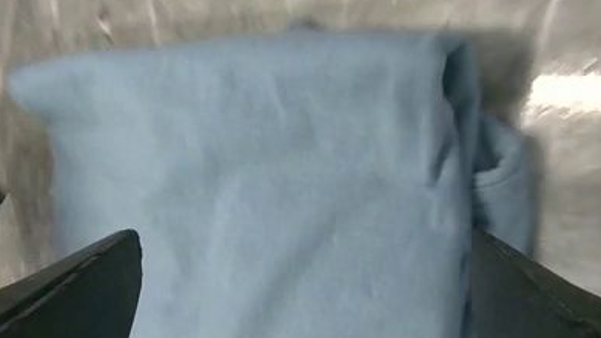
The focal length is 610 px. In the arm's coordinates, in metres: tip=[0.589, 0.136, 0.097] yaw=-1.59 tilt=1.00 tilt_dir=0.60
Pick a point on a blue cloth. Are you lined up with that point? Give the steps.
Blue cloth: at (305, 178)
Spot straight below the gripper: (408, 219)
Offset right in the picture ≈ -0.041 m
Offset up in the picture ≈ 0.009 m
Picture right, in the arm's axes = (cos(yaw), sin(yaw)) = (cos(-1.59), sin(-1.59)) = (-0.019, -1.000)
Picture up, in the arm's axes = (-sin(yaw), cos(yaw)) = (1.000, -0.019)
Move = offset right * picture right + offset up * picture up = -0.041 * (-0.019, -1.000) + 0.009 * (1.000, -0.019) = (0.010, 0.041) m
Target = tip + move = (0.589, 0.136) + (0.010, 0.041) = (0.599, 0.177) m
Distance to move = sqrt(0.010^2 + 0.041^2) = 0.042 m
Lined up (within 0.02 m)? 0.042 >= 0.02, so no
